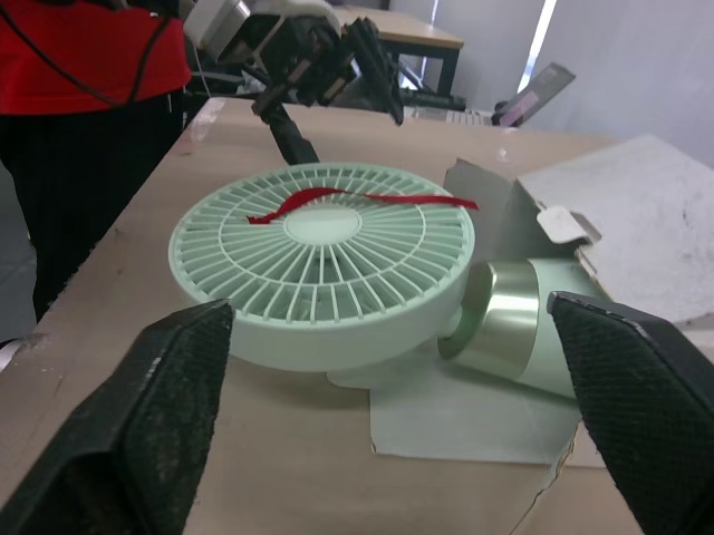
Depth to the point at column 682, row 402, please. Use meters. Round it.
0.06 m

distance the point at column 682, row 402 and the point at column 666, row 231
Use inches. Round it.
7 in

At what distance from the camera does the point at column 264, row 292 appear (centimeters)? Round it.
17 cm

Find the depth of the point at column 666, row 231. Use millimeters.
205 mm

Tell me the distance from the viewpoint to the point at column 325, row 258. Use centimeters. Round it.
19 cm

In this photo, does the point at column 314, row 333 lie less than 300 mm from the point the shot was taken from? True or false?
true

